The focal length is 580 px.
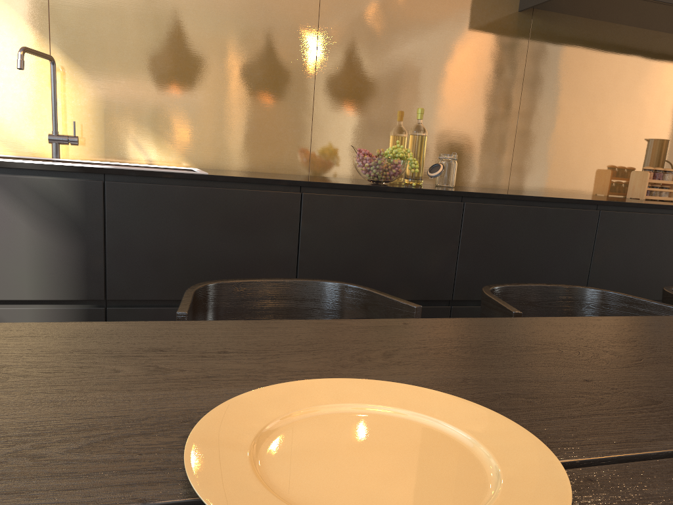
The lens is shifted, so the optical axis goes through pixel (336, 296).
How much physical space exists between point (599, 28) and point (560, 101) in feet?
1.33

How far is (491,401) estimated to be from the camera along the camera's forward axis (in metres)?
0.74

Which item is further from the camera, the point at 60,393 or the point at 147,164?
the point at 147,164

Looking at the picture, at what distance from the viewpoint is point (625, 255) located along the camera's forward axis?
247 centimetres

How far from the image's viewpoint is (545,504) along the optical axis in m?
0.49

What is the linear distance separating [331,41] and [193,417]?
232 cm

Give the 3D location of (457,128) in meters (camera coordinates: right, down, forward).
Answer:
(0.59, -0.82, 2.85)

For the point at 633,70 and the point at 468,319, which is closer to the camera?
the point at 468,319

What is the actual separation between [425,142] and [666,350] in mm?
1832

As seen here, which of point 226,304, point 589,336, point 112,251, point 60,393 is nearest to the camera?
point 60,393

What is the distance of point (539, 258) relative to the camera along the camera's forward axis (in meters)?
2.34

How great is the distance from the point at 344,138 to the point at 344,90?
211mm

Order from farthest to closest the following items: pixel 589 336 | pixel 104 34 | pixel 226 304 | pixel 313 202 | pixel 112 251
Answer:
pixel 104 34, pixel 313 202, pixel 112 251, pixel 226 304, pixel 589 336

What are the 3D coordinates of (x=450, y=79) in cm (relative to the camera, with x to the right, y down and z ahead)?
(55, -104, 278)

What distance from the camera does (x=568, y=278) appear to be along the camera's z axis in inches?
94.7

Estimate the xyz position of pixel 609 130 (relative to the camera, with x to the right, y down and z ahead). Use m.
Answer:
(1.47, -0.89, 3.12)

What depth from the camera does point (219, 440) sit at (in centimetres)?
56

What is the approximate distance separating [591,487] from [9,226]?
175 centimetres

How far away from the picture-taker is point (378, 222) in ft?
6.87

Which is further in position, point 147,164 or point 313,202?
point 147,164

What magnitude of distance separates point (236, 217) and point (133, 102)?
0.87 m

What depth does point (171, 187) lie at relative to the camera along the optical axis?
73.0 inches

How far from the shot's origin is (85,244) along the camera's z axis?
1.82 meters
